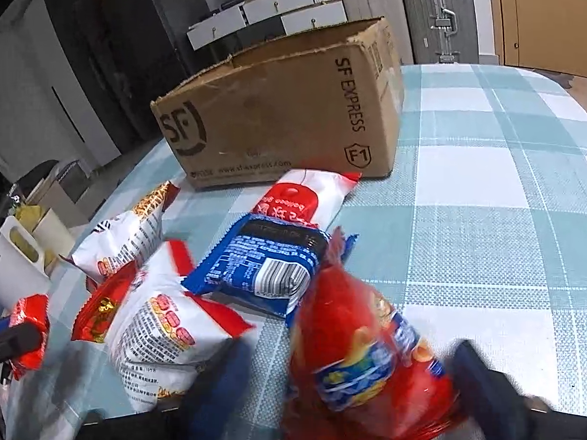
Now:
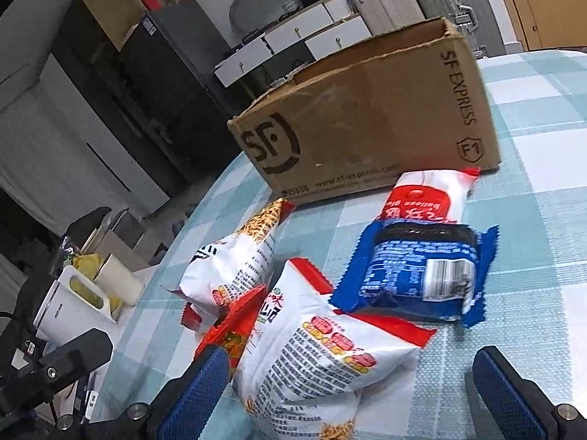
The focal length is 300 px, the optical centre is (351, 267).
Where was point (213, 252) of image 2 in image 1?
[108, 226]
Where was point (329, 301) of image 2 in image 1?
[182, 282]
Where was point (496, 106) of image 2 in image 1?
[418, 112]
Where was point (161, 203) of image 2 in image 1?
[112, 157]
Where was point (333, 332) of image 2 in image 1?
[168, 310]
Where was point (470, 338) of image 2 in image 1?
hidden
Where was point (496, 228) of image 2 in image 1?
[355, 237]
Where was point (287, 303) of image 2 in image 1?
[148, 279]
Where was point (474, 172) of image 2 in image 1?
[355, 177]
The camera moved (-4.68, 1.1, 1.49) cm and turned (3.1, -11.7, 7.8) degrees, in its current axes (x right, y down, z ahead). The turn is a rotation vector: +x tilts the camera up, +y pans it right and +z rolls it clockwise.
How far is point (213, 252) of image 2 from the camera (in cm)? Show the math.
Match in image 1: (108, 226)
Lens distortion: too large to triangulate
Depth by eye ≈ 17.2 cm
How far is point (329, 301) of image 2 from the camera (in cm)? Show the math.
Match in image 1: (182, 282)
Lens distortion: too large to triangulate
Depth by eye ≈ 13.5 cm
